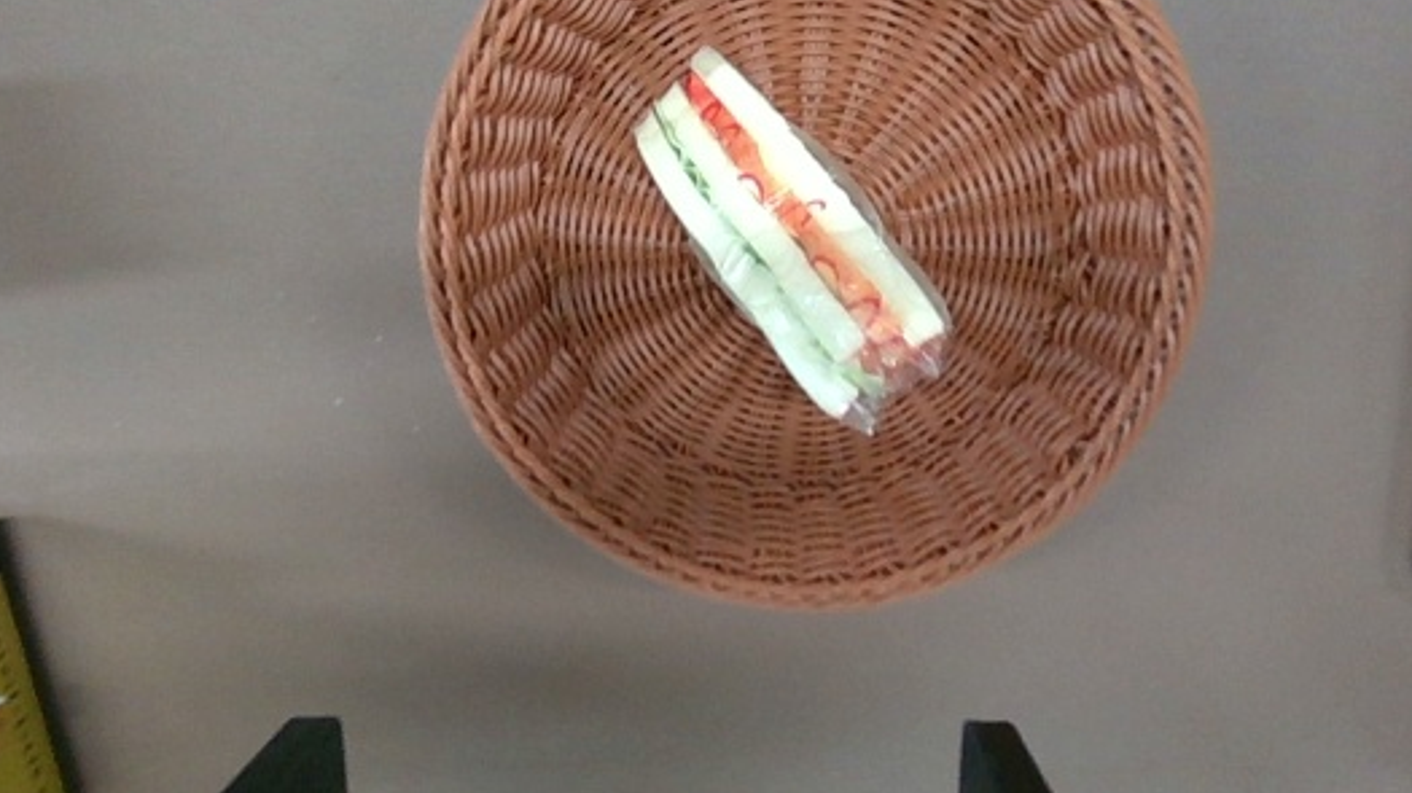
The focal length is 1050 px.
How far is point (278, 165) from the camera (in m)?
0.434
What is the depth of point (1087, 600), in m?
0.491
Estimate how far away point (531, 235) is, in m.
0.426
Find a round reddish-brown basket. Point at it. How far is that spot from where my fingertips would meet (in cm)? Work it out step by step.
Where the fingertips would meet: pixel (661, 735), depth ~ 16.3 cm
Round reddish-brown basket: pixel (921, 4), depth ~ 39.7 cm
Ahead = object depth - fingertip depth = 39.7 - 16.3 = 23.4 cm
Right of the fingertips ~ 8.2 cm
Down from the fingertips ~ -20.4 cm
Straight-line distance = sqrt(ahead**2 + right**2 + down**2) = sqrt(23.4**2 + 8.2**2 + (-20.4)**2) = 32.1 cm
